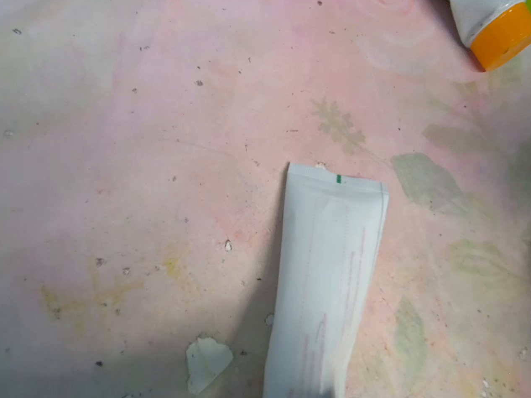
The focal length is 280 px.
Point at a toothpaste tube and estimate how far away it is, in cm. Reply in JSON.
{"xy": [328, 283], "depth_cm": 11.9}
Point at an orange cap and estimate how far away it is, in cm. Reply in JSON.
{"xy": [503, 35], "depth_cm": 16.7}
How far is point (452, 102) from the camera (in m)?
0.172
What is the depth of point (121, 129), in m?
0.126
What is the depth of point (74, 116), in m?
0.123
